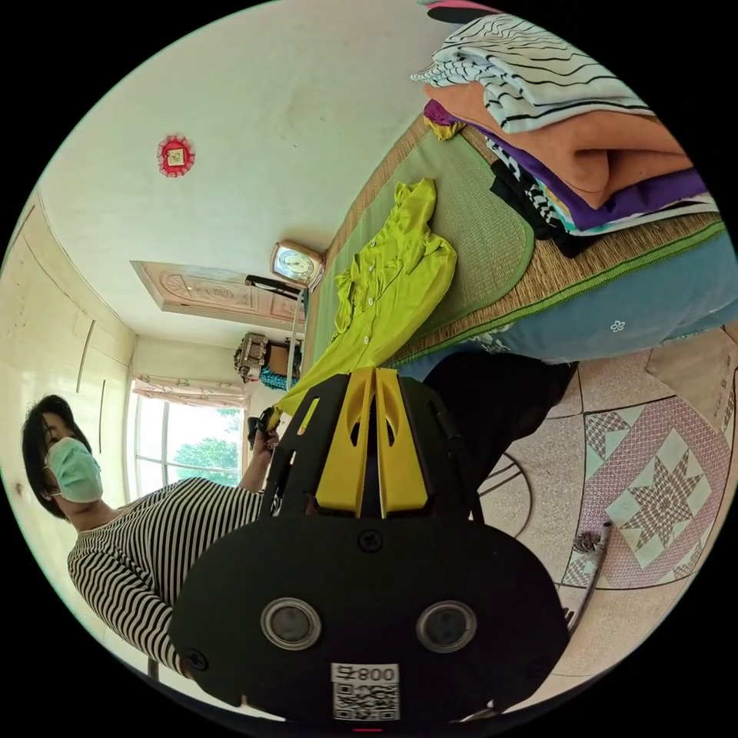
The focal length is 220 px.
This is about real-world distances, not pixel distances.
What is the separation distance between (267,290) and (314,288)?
54.7 centimetres

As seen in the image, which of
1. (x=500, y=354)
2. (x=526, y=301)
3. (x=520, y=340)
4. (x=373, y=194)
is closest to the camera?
(x=526, y=301)

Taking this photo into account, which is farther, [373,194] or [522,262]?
[373,194]

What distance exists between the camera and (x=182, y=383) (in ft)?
8.36

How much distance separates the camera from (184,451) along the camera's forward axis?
2549 mm

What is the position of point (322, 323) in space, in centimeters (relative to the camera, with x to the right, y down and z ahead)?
(-27.7, -28.2, 114.1)

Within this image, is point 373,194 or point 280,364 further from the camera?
point 280,364

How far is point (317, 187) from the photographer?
83.6cm

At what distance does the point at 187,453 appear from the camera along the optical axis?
2.57 metres

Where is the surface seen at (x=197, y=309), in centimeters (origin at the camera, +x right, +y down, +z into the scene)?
(-209.3, -78.0, 200.5)

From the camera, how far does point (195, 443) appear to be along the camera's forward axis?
2655mm

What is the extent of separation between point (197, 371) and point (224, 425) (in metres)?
0.94

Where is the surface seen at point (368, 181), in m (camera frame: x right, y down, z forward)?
(-0.023, -0.943, 0.805)

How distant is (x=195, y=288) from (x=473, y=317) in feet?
8.21

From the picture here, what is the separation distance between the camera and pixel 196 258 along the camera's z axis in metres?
1.20

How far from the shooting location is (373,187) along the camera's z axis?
74.3 centimetres

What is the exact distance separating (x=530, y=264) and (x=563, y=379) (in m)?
0.43

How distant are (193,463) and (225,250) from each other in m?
3.26

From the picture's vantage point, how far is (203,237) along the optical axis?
101.7 centimetres

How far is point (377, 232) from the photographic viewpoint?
2.174 feet

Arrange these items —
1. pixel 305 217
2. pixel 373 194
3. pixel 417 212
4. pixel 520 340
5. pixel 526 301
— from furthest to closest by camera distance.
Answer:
pixel 305 217 > pixel 373 194 > pixel 417 212 > pixel 520 340 > pixel 526 301

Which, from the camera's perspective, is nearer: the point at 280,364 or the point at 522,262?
the point at 522,262

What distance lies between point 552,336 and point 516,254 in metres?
0.12
